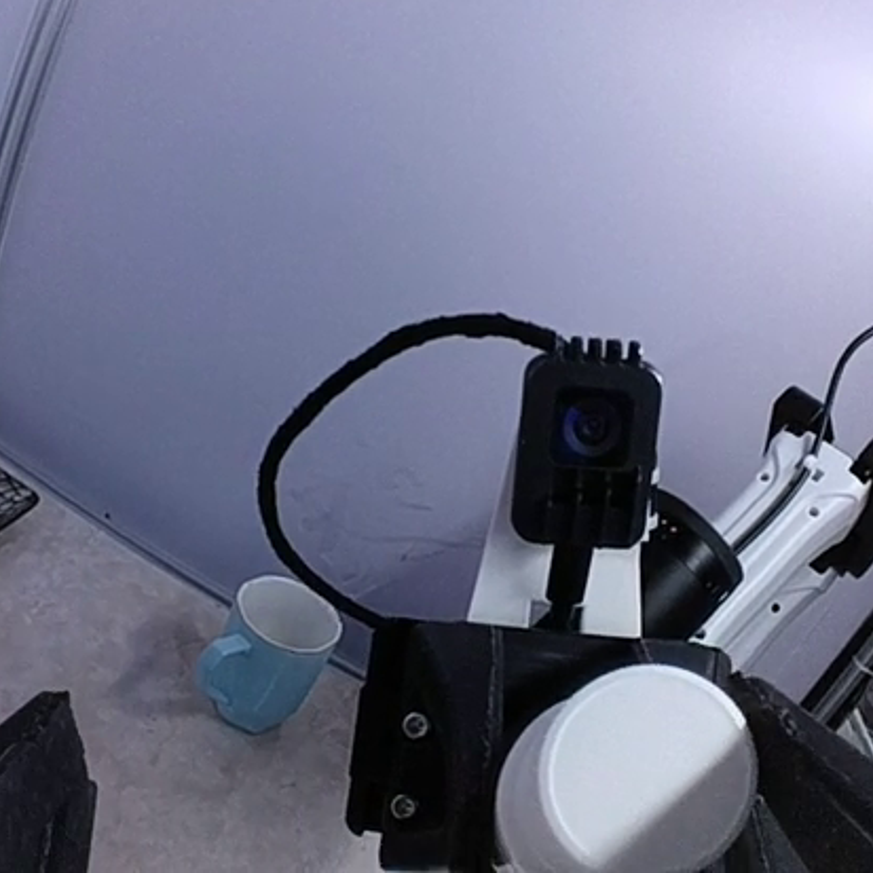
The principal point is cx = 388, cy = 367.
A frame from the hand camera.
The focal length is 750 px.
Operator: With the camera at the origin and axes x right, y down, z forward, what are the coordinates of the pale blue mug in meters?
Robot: (-0.082, 0.199, 0.494)
